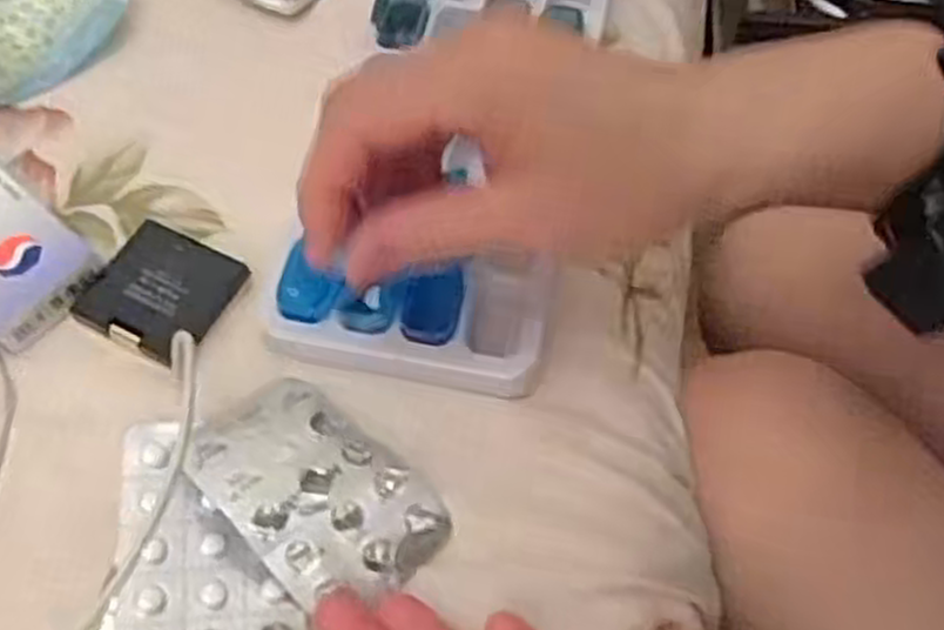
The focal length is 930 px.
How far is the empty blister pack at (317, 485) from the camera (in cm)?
30.5
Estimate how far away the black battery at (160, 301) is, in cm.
34.9
